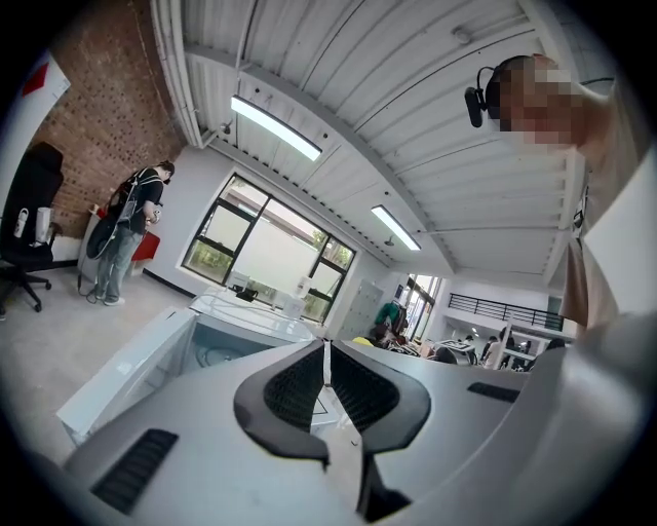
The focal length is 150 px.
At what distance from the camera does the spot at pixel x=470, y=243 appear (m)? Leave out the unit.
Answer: 2.09
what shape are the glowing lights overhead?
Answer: long, thin bars
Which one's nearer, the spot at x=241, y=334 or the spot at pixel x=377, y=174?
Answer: spot at x=241, y=334
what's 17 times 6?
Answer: 17 times 6 is 102.
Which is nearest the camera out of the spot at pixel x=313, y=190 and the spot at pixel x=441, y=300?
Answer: spot at pixel x=313, y=190
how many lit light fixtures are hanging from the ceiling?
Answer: there are two lit fixtures up there.
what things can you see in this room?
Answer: i can see a black office chair, a brick wall, a black-framed window, ceiling lights, a white table-like surface, a black and grey gripper and a few people.
